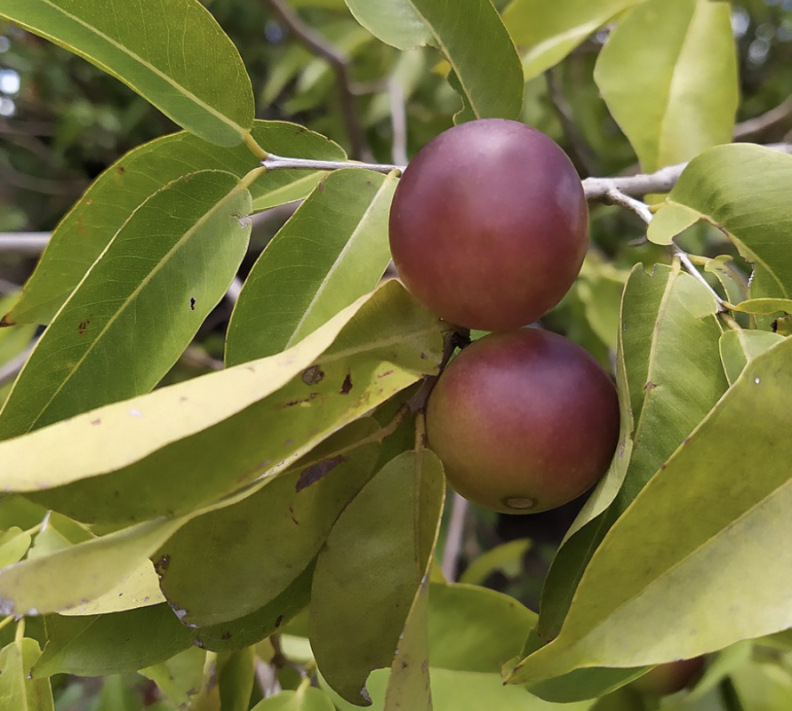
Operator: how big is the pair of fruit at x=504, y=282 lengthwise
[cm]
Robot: It measures roughly 5 centimeters.
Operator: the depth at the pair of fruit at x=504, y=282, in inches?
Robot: That's 5 inches.
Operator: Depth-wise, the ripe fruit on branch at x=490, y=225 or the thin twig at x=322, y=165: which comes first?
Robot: Going with the ripe fruit on branch.
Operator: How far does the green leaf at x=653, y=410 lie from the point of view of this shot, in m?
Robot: Approximately 0.13 meters.
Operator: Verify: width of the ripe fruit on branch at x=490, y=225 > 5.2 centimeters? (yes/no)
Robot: No
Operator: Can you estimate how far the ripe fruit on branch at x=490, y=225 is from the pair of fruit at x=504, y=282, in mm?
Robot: approx 7 millimeters
